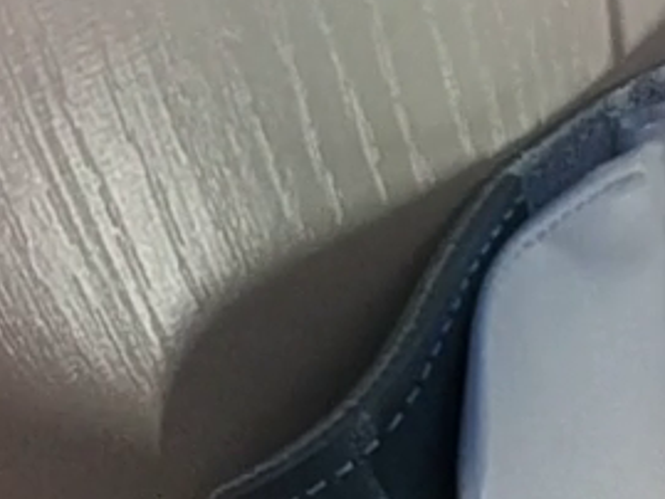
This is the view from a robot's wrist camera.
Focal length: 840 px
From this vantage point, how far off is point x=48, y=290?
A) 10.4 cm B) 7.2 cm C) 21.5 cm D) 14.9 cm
B
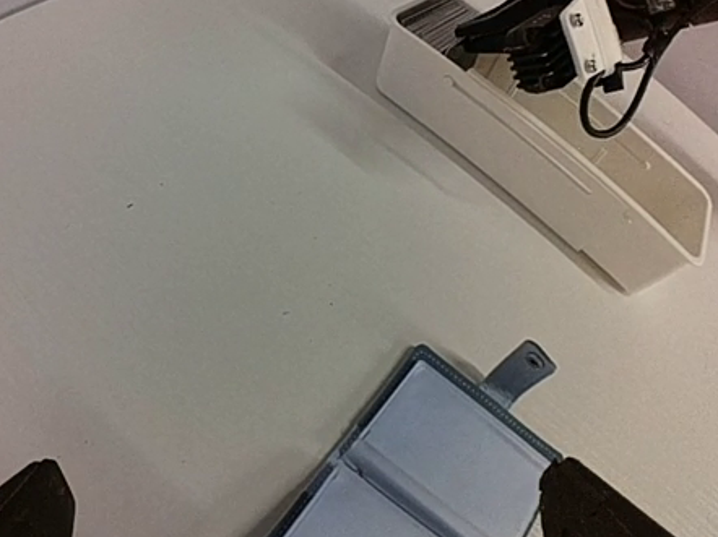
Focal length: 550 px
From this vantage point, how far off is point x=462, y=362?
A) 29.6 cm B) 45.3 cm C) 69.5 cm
A
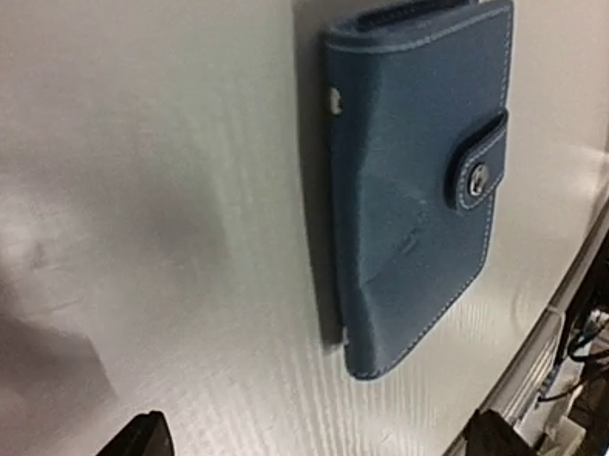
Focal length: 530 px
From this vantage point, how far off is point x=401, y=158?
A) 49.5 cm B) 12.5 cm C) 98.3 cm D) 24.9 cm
B
